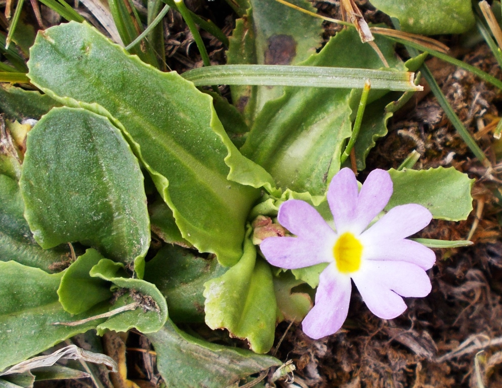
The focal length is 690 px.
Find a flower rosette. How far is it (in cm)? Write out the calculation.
Pixel: (356, 250)
Edge pixels: (260, 245), (434, 254)
Size in the image = √((434 − 260)² + (254 − 245)²) = 174 px
Physical size ≈ 1.8 cm
Depth = focal length × physical size / size in the image = 690 × 1.8 / 174 = 7.1 cm
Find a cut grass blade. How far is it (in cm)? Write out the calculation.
Pixel: (301, 77)
Edge pixels: (181, 75), (420, 87)
Size in the image = √((420 − 181)² + (87 − 75)²) = 239 px
Physical size ≈ 2.8 cm
Depth = focal length × physical size / size in the image = 690 × 2.8 / 239 = 8.1 cm
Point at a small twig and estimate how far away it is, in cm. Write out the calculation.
Pixel: (101, 316)
Edge pixels: (52, 324), (140, 304)
Size in the image = √((140 − 52)² + (324 − 304)²) = 90 px
Physical size ≈ 1.0 cm
Depth = focal length × physical size / size in the image = 690 × 1.0 / 90 = 7.7 cm
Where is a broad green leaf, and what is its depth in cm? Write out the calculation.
Pixel: (158, 132)
Edge pixels: (54, 27), (245, 221)
Size in the image = √((245 − 54)² + (221 − 27)²) = 272 px
Physical size ≈ 3.0 cm
Depth = focal length × physical size / size in the image = 690 × 3.0 / 272 = 7.6 cm
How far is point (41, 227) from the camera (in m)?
0.075
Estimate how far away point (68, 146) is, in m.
0.074
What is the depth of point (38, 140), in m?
0.073
